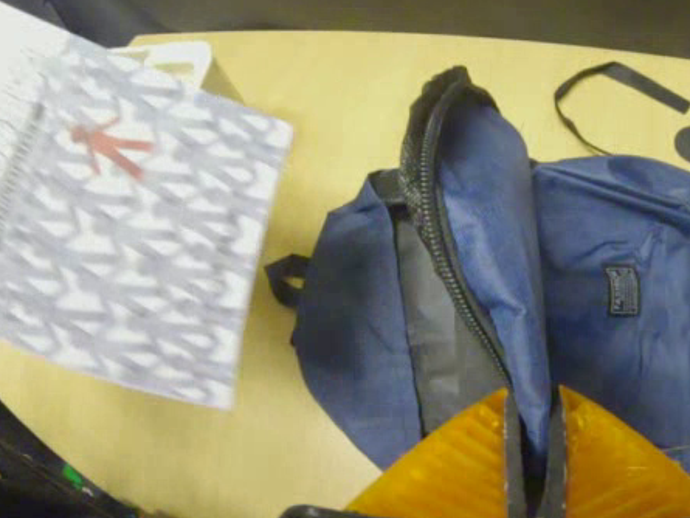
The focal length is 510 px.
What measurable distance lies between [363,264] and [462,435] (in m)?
0.350

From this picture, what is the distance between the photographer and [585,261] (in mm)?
389

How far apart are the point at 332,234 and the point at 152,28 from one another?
2.488 ft

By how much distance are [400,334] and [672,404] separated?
234mm

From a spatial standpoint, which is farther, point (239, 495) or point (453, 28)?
point (453, 28)

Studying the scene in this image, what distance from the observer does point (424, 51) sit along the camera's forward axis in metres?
0.619

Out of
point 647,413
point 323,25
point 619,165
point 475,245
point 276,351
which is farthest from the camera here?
point 323,25

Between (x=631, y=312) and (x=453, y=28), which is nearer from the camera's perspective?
(x=631, y=312)

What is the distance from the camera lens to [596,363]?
35.5cm

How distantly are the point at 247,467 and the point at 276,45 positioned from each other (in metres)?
0.665

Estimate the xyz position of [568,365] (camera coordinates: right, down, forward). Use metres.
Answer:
(0.170, 0.102, 0.363)

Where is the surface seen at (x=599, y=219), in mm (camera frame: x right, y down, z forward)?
(221, -36, 394)

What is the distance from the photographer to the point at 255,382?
1.671 feet

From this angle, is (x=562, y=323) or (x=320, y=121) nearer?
(x=562, y=323)

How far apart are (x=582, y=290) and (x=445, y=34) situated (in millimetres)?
457

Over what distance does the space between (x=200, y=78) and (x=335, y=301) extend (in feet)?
0.887

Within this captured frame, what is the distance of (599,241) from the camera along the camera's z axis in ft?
1.277

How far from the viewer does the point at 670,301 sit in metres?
0.345

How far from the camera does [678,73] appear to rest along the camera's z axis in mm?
460

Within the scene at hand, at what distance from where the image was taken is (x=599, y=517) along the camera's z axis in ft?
0.256

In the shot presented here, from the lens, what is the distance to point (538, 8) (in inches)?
19.29

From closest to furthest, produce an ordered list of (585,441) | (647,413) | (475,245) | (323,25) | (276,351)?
(585,441), (475,245), (647,413), (276,351), (323,25)

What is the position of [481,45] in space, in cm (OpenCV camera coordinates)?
(16.7, -32.1, 59.0)
